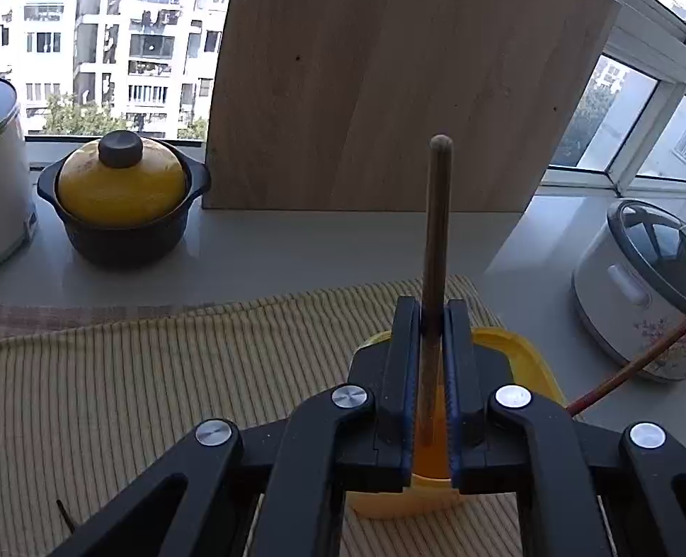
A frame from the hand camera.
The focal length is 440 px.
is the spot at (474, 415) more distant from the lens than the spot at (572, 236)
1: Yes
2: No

2: No

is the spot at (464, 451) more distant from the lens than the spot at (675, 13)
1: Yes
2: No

2: No

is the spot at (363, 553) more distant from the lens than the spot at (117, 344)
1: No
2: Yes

1: No

